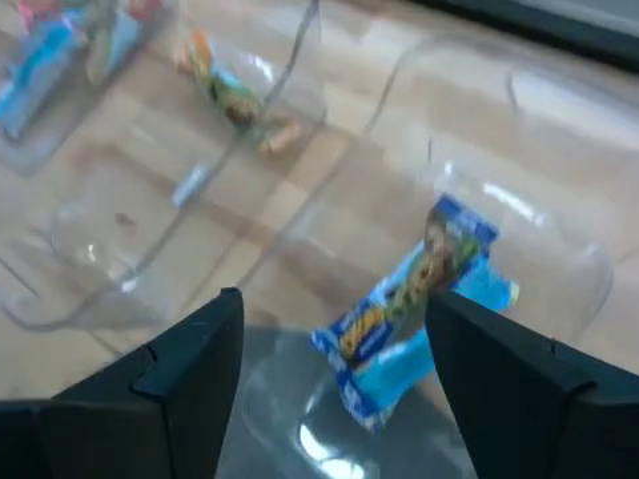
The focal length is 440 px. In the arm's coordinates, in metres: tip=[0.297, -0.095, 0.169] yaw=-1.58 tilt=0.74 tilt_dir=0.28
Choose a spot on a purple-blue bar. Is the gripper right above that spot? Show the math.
Purple-blue bar: pixel (412, 309)
Where the gripper would land: (391, 357)
Error right in the picture: about 0.013 m
Error up in the picture: about 0.029 m
Picture right, in the arm's axes = (cos(yaw), sin(yaw)) = (cos(-1.58), sin(-1.58)) = (-0.009, -1.000)
Picture up, in the arm's axes = (-sin(yaw), cos(yaw)) = (1.000, -0.009)
Move = error right * picture right + error up * picture up = 0.013 * (-0.009, -1.000) + 0.029 * (1.000, -0.009) = (0.029, -0.013) m
Goal = tip + move = (0.297, -0.095) + (0.029, -0.013) = (0.326, -0.108) m
Length of the move = sqrt(0.029^2 + (-0.013)^2) = 0.032 m
Lined up (within 0.02 m)? 0.032 >= 0.02, so no
